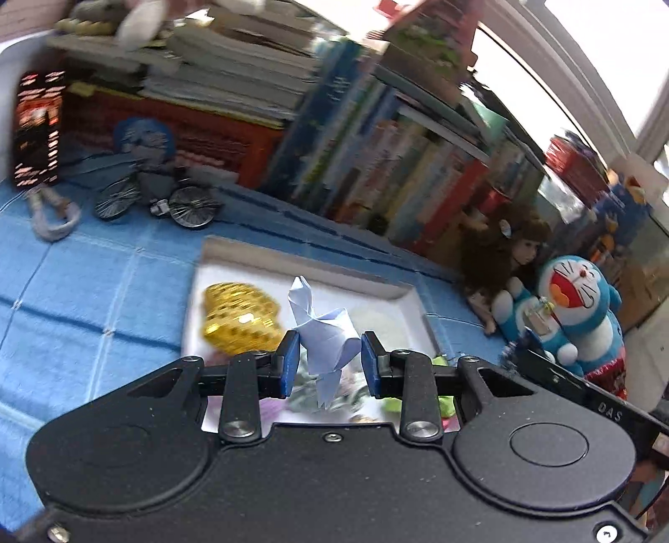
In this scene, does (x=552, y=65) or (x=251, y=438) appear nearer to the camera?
(x=251, y=438)

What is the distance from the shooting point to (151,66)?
29.3 cm

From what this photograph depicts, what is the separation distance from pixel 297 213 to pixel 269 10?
0.316 metres

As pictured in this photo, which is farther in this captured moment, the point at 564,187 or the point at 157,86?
the point at 564,187

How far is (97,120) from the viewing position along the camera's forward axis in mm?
327

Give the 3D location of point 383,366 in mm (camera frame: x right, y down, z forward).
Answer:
(18, 37, 106)

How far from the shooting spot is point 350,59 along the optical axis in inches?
14.22

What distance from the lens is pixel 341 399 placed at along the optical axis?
10.03 inches

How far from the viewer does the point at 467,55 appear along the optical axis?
44.1 centimetres

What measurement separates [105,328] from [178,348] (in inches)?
2.97

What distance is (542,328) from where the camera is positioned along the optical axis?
0.474m

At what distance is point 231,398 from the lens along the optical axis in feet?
0.237

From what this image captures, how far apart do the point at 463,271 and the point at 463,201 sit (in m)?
0.141

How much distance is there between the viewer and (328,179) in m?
0.516

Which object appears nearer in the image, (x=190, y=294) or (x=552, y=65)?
(x=190, y=294)

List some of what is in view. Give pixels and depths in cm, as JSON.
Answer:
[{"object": "blue quilted desk cover", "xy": [96, 288], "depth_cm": 24.5}]

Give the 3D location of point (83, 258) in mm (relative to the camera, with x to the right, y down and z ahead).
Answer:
(-268, -6, 257)

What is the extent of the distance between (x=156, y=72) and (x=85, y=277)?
0.269 meters
